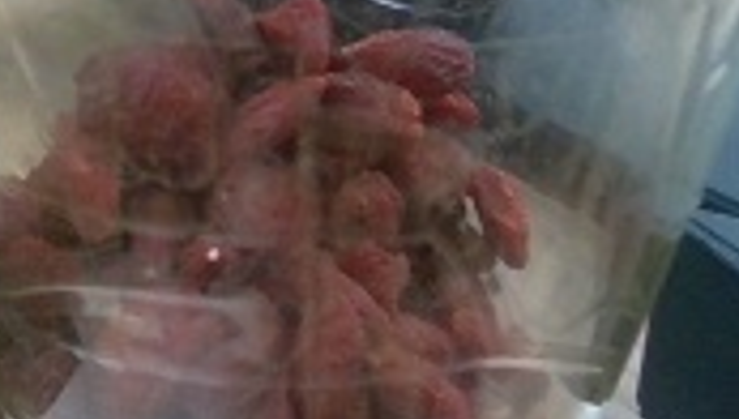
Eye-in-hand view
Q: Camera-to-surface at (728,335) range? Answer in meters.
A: Approximately 0.089 m.
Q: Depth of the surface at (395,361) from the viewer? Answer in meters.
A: Approximately 0.073 m.
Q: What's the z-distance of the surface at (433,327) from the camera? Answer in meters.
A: Approximately 0.073 m.
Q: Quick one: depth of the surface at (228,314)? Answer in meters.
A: Approximately 0.069 m.
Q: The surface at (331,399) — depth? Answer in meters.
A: Approximately 0.073 m.
